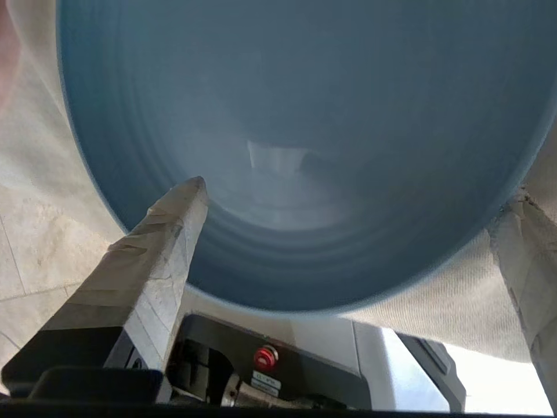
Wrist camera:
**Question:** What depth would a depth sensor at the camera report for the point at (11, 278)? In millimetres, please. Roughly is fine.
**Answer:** 1163

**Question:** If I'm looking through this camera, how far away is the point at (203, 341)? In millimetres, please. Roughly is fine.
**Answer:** 521

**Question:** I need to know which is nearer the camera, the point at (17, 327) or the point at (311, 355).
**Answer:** point at (311, 355)

